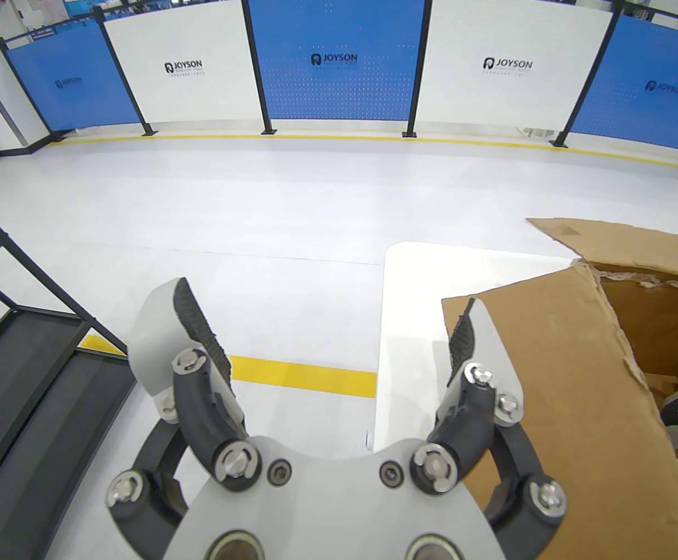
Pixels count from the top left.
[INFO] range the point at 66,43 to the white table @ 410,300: 4.3 meters
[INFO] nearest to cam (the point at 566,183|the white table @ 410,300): the white table @ 410,300
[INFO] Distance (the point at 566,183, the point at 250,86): 2.9 meters
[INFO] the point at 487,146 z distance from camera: 2.5 meters
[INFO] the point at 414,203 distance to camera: 1.9 meters
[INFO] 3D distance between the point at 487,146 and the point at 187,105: 3.1 meters
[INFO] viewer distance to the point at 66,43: 2.3 meters
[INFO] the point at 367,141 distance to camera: 2.6 meters
